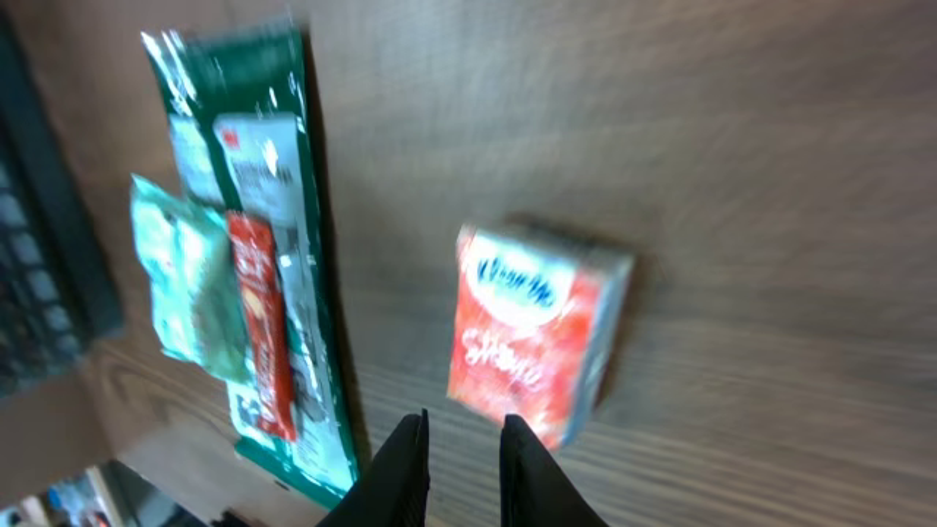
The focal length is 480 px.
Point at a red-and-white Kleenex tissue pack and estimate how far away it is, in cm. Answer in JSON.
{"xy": [542, 280], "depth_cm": 14.7}
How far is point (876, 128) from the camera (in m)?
0.111
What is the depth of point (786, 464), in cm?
14.8
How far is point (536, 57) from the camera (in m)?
0.153
